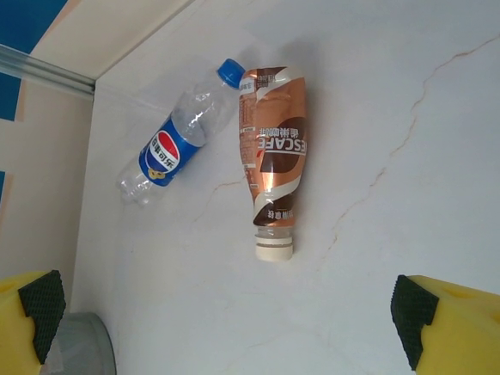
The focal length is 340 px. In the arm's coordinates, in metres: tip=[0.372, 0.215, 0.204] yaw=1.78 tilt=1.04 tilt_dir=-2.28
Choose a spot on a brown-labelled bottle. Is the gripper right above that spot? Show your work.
Brown-labelled bottle: at (272, 156)
Going straight down, the gripper lands at: (435, 278)
Error right in the image ≈ -0.091 m
Error up in the image ≈ 0.095 m
Image right, in the arm's axes = (cos(yaw), sin(yaw)) = (cos(1.78), sin(1.78)) = (-0.208, 0.978)
Image up, in the arm's axes = (-sin(yaw), cos(yaw)) = (-0.978, -0.208)
Move = error right × image right + error up × image up = -0.091 × (-0.208, 0.978) + 0.095 × (-0.978, -0.208) = (-0.074, -0.109) m
Target = tip + move = (0.372, 0.215) + (-0.074, -0.109) = (0.298, 0.106) m
Distance to move = √((-0.074)² + (-0.109)²) = 0.132 m
Lined up (within 0.02 m)? 0.132 ≥ 0.02, so no
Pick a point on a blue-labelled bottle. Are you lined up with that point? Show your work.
Blue-labelled bottle: at (172, 143)
Going straight down, the gripper lands at: (435, 278)
Error right in the image ≈ -0.231 m
Error up in the image ≈ 0.144 m
Image right, in the arm's axes = (cos(yaw), sin(yaw)) = (cos(1.78), sin(1.78)) = (-0.208, 0.978)
Image up, in the arm's axes = (-sin(yaw), cos(yaw)) = (-0.978, -0.208)
Move = error right × image right + error up × image up = -0.231 × (-0.208, 0.978) + 0.144 × (-0.978, -0.208) = (-0.093, -0.256) m
Target = tip + move = (0.372, 0.215) + (-0.093, -0.256) = (0.279, -0.041) m
Distance to move = √((-0.093)² + (-0.256)²) = 0.272 m
Lined up (within 0.02 m)? 0.272 ≥ 0.02, so no
